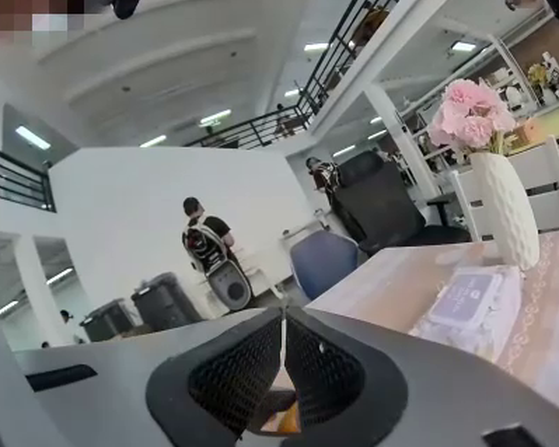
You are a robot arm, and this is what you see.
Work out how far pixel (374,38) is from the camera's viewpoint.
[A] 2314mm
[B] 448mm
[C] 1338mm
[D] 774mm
A
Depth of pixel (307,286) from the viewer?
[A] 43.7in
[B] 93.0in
A
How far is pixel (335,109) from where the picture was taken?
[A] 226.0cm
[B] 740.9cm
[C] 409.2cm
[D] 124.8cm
C
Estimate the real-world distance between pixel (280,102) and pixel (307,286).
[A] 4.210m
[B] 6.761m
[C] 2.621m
B
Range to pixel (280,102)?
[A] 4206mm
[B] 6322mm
B
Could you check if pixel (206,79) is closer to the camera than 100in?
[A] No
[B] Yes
A
